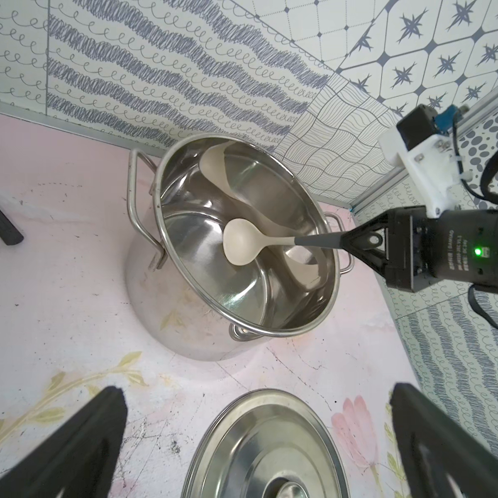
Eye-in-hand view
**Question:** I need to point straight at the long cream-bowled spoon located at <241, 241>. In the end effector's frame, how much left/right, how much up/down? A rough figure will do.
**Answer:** It's 3cm to the left and 14cm down in the gripper's frame.

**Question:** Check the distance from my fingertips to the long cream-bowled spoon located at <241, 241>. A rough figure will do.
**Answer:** Around 41cm, I'd say.

